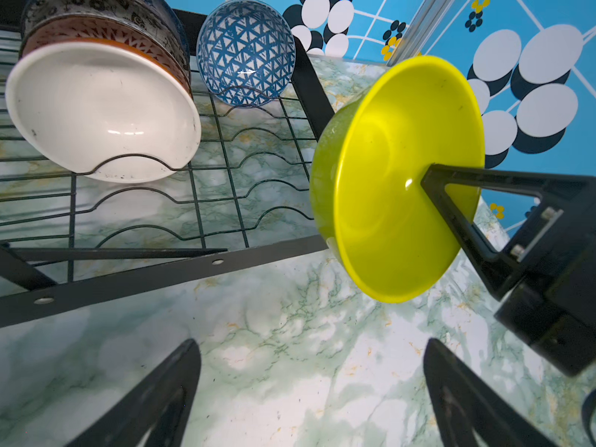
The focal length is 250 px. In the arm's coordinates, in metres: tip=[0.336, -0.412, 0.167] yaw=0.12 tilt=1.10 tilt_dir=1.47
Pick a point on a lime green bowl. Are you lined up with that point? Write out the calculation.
Lime green bowl: pixel (395, 185)
Where the gripper would land if lowered straight down: (240, 372)
Offset right in the picture ≈ 0.068 m
Offset up in the picture ≈ 0.099 m
Picture right, in the arm's axes = (cos(yaw), sin(yaw)) = (cos(0.12), sin(0.12)) = (0.993, 0.120)
Picture up, in the arm's axes = (-sin(yaw), cos(yaw)) = (-0.120, 0.993)
Move = offset right × picture right + offset up × picture up = 0.068 × (0.993, 0.120) + 0.099 × (-0.120, 0.993) = (0.056, 0.106) m
Goal = tip + move = (0.336, -0.412) + (0.056, 0.106) = (0.392, -0.306) m
Length of the move = √(0.056² + 0.106²) = 0.120 m
Lined up (within 0.02 m)? 0.120 ≥ 0.02, so no
